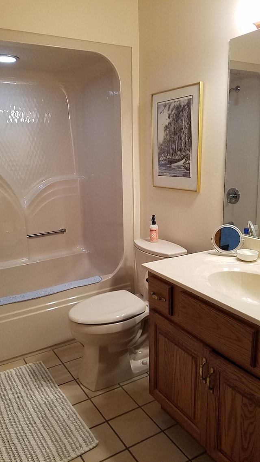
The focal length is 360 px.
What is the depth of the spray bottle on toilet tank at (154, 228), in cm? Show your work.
Endpoints: (154, 214), (153, 242)
Physical size ≈ 18.4 cm
Size in the image = √((154 - 153)² + (242 - 214)²) = 28 px
Distance = focal length · physical size / size in the image = 360 · 18.4 / 28 = 236.6 cm
